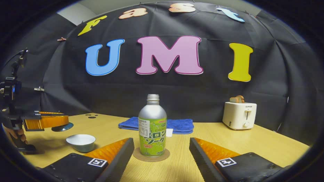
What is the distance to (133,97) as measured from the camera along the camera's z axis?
65.3cm

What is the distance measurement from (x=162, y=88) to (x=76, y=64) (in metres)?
0.707

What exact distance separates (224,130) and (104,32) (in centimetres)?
97.5

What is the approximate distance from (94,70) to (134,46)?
12.53 inches

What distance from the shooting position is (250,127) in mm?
367

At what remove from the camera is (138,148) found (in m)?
0.293

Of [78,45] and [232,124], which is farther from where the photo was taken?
[78,45]

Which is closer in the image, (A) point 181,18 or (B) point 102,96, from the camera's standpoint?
(A) point 181,18

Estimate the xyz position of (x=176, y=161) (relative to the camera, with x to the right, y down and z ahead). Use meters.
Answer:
(0.037, 0.202, 0.228)

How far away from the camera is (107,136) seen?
358 mm

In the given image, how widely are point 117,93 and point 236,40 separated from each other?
0.839 m

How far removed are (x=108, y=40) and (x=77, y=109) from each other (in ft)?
2.005

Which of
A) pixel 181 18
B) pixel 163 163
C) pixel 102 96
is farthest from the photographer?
pixel 102 96

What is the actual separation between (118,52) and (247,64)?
2.531 feet

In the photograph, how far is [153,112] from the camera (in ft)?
0.776

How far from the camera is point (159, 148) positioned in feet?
0.801

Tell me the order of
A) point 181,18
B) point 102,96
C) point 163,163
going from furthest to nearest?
point 102,96 > point 181,18 > point 163,163

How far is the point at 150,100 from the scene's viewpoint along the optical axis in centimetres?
24.7

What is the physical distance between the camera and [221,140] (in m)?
0.325

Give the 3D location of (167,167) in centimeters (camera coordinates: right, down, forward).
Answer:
(1.3, 20.2, 19.9)

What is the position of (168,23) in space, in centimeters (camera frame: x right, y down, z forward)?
(3.9, -47.5, 56.7)

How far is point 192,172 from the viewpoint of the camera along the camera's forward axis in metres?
0.175
